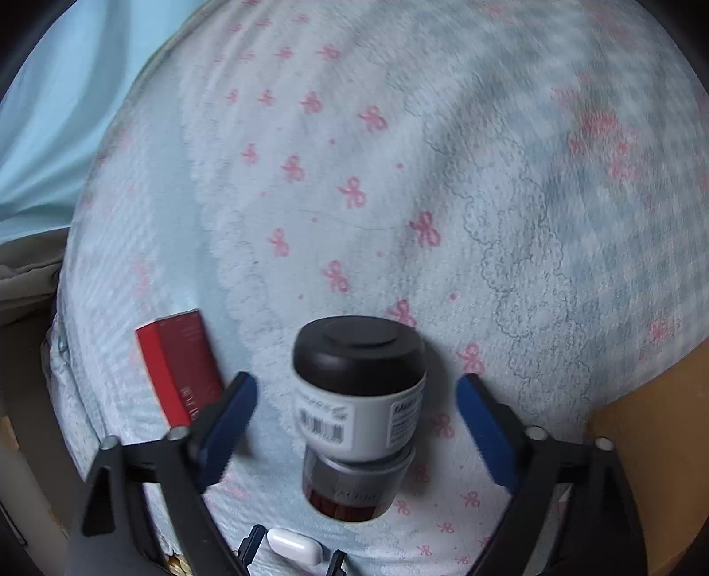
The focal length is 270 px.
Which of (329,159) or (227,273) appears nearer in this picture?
(329,159)

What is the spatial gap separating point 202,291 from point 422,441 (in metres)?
0.168

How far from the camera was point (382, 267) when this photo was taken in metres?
0.120

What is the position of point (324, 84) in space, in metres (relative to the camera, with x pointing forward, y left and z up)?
(0.112, 0.017, 0.119)

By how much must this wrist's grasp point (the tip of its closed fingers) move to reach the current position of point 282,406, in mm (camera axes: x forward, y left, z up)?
(31, 47, -29)

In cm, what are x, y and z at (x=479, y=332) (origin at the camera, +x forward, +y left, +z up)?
(10.9, -5.4, -1.3)

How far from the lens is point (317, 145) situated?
121mm

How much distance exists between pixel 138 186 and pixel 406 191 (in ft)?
0.858

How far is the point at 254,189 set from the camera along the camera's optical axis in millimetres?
139

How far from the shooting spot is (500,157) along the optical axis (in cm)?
9.1

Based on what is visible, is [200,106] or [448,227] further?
[200,106]

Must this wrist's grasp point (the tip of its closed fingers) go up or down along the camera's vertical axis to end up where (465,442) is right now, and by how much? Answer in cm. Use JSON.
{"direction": "down", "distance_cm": 3.5}

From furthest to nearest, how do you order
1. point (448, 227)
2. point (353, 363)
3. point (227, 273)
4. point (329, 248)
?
1. point (227, 273)
2. point (329, 248)
3. point (448, 227)
4. point (353, 363)

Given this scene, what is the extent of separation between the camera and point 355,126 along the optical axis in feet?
0.366

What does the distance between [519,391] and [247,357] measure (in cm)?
15.5

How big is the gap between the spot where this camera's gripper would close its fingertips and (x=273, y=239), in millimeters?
84

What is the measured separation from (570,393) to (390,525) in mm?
151

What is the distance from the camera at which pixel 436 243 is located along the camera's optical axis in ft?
0.360

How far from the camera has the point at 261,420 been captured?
0.558 feet

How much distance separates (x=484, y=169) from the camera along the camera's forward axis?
0.313ft

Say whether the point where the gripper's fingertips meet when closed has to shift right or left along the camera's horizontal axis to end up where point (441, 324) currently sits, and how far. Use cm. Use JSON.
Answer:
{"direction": "right", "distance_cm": 3.7}

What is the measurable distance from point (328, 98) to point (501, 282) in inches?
4.93

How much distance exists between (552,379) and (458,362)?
49 millimetres

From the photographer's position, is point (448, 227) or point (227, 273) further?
point (227, 273)

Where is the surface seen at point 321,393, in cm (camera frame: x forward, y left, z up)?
(8.7, 1.1, -3.0)

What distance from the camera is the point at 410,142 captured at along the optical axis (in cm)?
10.4

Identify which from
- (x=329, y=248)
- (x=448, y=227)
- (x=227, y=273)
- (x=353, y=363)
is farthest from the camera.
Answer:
(x=227, y=273)
